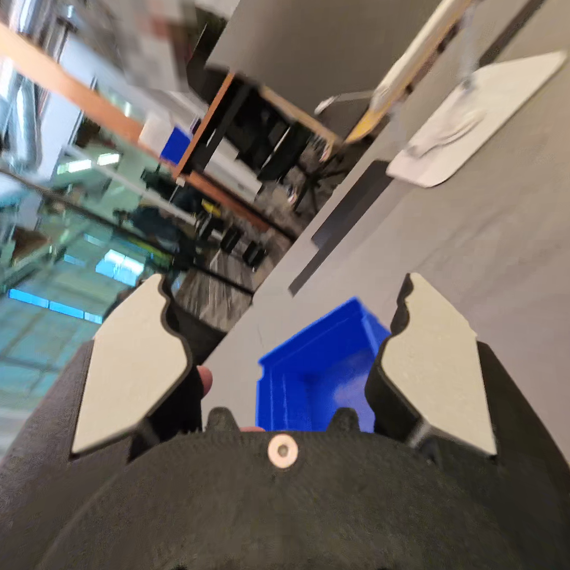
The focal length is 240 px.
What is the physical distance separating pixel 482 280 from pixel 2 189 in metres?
4.047

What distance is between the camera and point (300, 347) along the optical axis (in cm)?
37.5

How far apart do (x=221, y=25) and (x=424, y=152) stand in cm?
169.9

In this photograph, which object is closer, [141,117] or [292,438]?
[292,438]

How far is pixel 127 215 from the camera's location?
3566 mm

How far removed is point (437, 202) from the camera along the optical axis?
0.394 m

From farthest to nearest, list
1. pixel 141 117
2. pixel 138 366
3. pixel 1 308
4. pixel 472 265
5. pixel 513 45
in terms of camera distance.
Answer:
pixel 1 308 > pixel 141 117 > pixel 513 45 > pixel 472 265 > pixel 138 366

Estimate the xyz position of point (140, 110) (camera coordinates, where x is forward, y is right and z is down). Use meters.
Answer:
(3.127, -1.892, -2.277)

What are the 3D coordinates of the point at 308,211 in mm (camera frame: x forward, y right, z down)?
(2287, 226, -700)

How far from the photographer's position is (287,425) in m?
0.364

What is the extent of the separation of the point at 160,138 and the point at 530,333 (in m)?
1.748

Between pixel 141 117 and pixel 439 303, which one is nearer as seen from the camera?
pixel 439 303

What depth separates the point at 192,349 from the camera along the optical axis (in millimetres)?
1111

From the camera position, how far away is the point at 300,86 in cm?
38.2

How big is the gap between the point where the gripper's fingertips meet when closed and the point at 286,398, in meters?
0.318

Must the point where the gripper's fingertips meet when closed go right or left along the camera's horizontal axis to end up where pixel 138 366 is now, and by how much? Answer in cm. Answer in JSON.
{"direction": "left", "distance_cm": 4.3}

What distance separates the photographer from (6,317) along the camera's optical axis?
425.1 cm

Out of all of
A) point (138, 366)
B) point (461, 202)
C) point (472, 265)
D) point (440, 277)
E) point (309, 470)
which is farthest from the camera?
point (461, 202)

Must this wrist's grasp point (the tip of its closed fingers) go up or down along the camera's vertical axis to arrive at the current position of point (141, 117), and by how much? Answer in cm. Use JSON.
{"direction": "up", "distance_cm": 222.4}

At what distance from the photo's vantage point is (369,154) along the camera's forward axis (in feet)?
2.027

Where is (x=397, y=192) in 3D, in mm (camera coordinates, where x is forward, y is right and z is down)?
(478, 225, -185)

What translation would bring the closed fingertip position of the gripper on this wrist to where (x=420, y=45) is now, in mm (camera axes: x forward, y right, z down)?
(165, 174, -297)

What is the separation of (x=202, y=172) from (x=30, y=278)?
5.408 m

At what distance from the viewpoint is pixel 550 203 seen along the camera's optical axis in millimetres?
274

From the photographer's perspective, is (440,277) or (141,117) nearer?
(440,277)

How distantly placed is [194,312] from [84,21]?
3.429m

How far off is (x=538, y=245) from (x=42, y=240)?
6.380 meters
